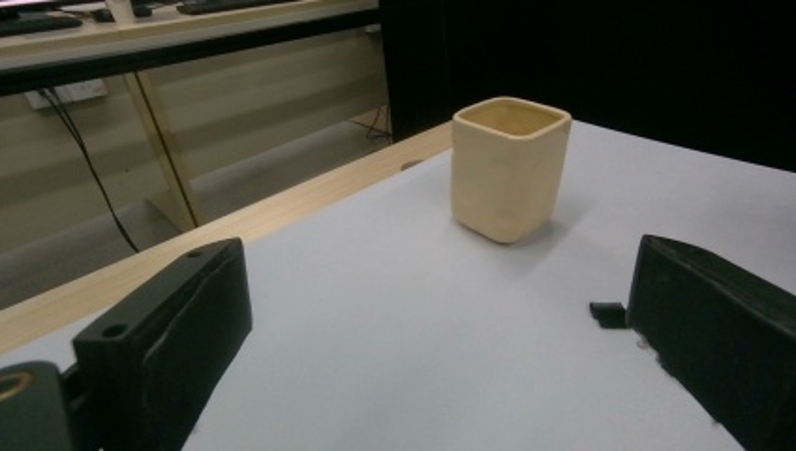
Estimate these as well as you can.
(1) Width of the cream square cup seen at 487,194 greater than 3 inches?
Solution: Yes
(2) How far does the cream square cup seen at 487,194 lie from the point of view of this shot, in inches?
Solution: 14.0 inches
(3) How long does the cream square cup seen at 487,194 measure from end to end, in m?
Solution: 0.136 meters
